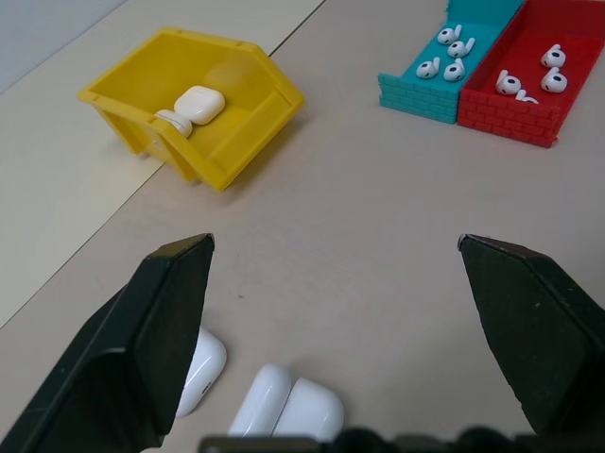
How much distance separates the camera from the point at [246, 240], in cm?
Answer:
I'd estimate 28.6 centimeters.
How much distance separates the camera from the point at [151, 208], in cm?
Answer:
I'd estimate 33.0 centimeters.
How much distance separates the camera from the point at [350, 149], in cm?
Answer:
I'd estimate 31.3 centimeters.
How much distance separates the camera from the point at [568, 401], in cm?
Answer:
I'd estimate 6.4 centimeters.
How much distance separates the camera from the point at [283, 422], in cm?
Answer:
I'd estimate 18.8 centimeters.
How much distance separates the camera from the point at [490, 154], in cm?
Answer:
I'd estimate 27.4 centimeters.
